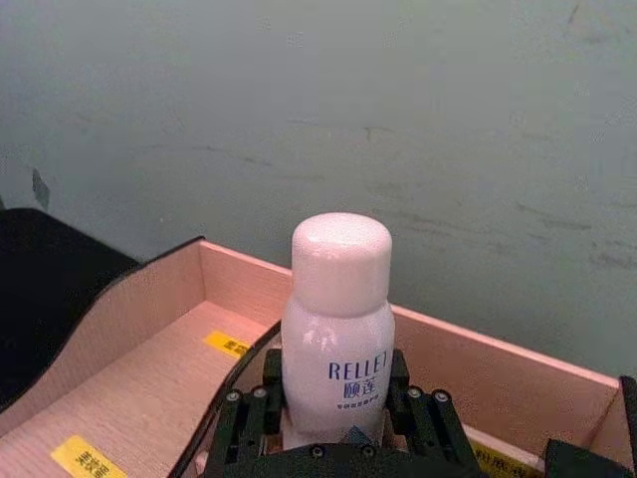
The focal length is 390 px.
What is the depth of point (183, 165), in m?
0.413
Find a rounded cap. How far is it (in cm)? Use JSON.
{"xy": [341, 249], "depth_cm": 11.5}
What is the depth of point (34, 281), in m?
0.493
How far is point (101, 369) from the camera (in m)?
0.250
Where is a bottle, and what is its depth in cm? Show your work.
Pixel: (336, 323)
Edges: (282, 331), (393, 331)
Span in the image = 393 − 282 = 111 px
True span ≈ 3.8 cm
Distance = focal length × true span / span in the image = 390 × 3.8 / 111 = 13.4 cm
